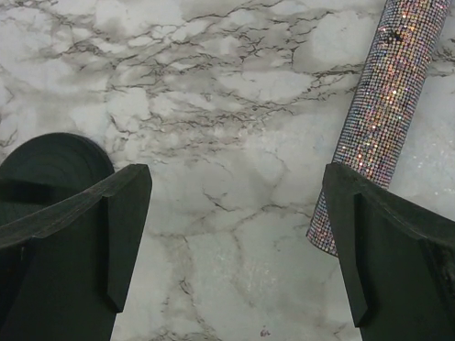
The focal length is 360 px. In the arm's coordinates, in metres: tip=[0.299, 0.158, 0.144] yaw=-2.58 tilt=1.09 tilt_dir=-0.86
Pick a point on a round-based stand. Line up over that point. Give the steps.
Round-based stand: at (60, 159)
Going straight down, the gripper lands at: (289, 182)
Gap right in the picture ≈ -0.196 m
Gap up in the picture ≈ 0.023 m
Picture right, in the arm's axes = (cos(yaw), sin(yaw)) = (cos(-2.58), sin(-2.58)) = (-0.846, -0.533)
Picture up, in the arm's axes = (-sin(yaw), cos(yaw)) = (0.533, -0.846)
Move = gap right × picture right + gap up × picture up = -0.196 × (-0.846, -0.533) + 0.023 × (0.533, -0.846) = (0.178, 0.085) m
New position = tip + move = (0.299, 0.158) + (0.178, 0.085) = (0.477, 0.243) m
Length of the move = √(0.178² + 0.085²) = 0.197 m
Lined up before moving (within 0.02 m)? 0.197 ≥ 0.02, so no
